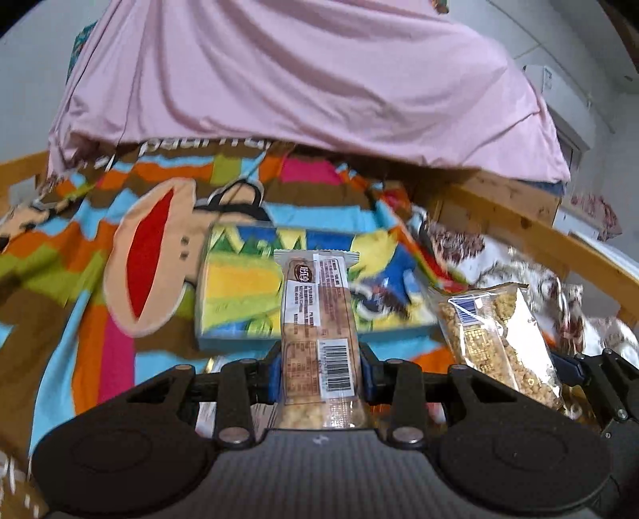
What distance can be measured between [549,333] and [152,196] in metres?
0.707

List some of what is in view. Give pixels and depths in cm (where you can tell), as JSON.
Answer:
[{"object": "colourful flat box", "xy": [240, 288], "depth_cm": 42.4}, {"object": "narrow clear-wrapped snack bar", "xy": [316, 303]}]

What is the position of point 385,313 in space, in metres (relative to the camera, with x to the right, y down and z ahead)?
(0.096, 0.055, 0.440)

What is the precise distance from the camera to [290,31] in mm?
585

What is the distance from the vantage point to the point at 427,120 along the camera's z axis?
656 millimetres

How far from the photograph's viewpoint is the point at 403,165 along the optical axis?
937 millimetres

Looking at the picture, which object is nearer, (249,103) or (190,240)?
(190,240)

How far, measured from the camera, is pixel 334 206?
0.614 meters

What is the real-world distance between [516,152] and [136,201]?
0.944 metres

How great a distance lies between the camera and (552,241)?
46.7 centimetres

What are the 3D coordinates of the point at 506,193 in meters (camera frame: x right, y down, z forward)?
(0.457, -0.207, 0.609)

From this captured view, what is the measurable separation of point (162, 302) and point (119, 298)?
62 mm

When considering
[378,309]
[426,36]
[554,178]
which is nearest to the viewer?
[378,309]

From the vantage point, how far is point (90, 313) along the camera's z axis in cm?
26.7

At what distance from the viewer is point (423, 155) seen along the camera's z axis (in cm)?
69.6

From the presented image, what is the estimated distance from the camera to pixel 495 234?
2.042ft

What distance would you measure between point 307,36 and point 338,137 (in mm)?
316

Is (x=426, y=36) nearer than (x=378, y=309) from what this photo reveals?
No
